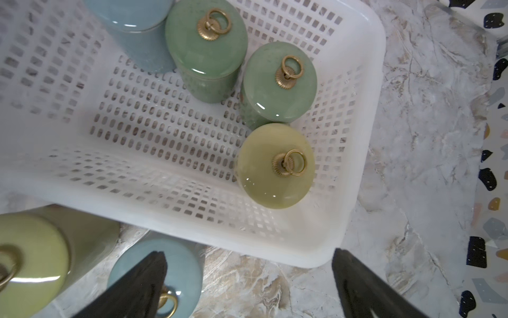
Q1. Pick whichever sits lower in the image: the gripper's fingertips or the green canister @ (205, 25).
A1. the gripper's fingertips

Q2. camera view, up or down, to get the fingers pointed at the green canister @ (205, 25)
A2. up

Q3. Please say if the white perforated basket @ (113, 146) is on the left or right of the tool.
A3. left

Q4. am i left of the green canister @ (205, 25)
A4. no

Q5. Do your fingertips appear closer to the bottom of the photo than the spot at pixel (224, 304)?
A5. no

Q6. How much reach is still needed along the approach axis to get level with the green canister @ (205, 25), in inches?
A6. 5.2

